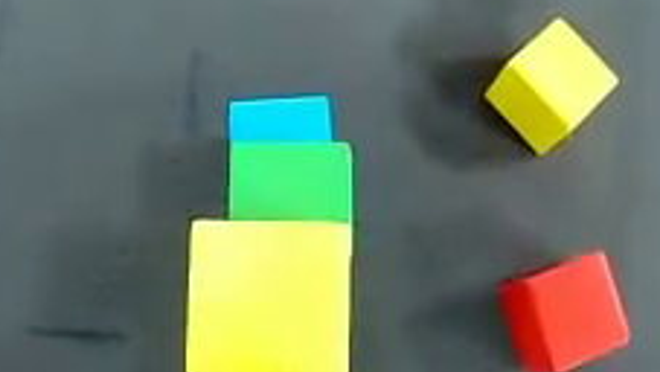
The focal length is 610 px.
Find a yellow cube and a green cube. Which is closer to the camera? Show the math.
Yellow cube: pixel (556, 79), depth ≈ 18.2 cm
Green cube: pixel (277, 178), depth ≈ 14.8 cm
Compare the depths: 14.8 < 18.2
Closer to the camera: green cube
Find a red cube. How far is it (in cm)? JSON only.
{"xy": [568, 324], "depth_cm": 16.9}
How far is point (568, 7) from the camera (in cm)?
22.0
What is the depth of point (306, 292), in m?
0.114
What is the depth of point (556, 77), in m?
0.182
